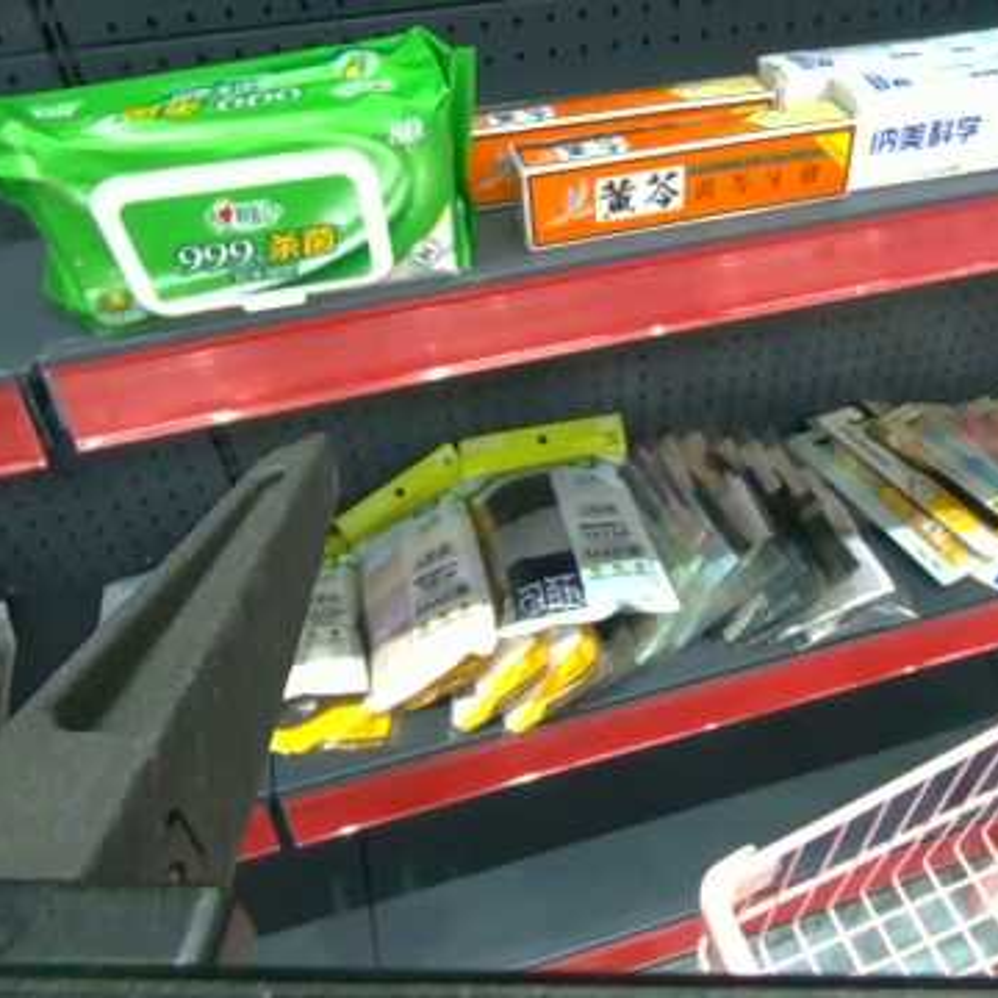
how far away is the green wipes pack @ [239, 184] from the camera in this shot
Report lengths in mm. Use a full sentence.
The depth of the green wipes pack @ [239, 184] is 377 mm.

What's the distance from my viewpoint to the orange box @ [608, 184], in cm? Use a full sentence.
The range from the camera to the orange box @ [608, 184] is 46.1 cm.

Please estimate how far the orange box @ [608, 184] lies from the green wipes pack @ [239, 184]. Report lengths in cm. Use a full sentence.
The actual distance between the orange box @ [608, 184] and the green wipes pack @ [239, 184] is close to 17.5 cm.

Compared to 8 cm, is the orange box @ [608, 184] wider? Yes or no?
no

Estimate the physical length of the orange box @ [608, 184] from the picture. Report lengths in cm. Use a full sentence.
The longest measurement of the orange box @ [608, 184] is around 17.9 cm.

